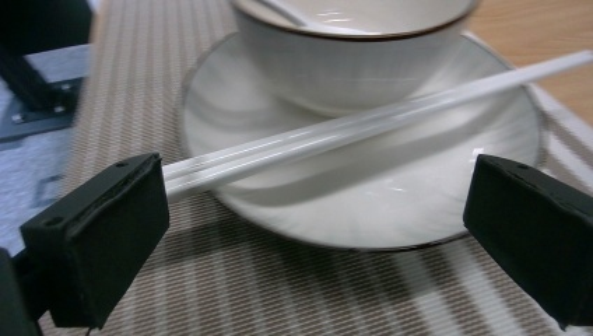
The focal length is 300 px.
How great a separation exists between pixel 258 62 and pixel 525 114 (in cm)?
13.2

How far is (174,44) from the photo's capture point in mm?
248

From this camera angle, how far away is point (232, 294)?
127mm

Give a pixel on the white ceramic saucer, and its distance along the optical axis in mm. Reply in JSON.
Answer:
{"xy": [364, 210], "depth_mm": 140}

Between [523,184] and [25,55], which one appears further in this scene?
[25,55]

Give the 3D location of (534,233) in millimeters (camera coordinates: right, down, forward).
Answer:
(53, 15, 66)

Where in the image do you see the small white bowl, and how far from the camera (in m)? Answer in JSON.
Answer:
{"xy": [350, 56], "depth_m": 0.112}

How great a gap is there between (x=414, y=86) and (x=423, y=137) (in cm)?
4.3

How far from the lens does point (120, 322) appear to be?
121 mm

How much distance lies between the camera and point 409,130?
171mm

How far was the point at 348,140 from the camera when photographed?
0.436ft

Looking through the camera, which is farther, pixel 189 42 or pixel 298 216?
pixel 189 42

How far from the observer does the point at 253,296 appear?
0.126 m

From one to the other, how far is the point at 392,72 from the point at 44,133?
4.405ft

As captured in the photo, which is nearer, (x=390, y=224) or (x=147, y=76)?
(x=390, y=224)

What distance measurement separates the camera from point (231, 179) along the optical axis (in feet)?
0.396

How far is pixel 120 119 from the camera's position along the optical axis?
0.193 meters

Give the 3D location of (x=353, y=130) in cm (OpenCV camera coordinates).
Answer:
(2.5, -1.6, 13.2)

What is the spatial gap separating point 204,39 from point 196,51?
1.7 centimetres
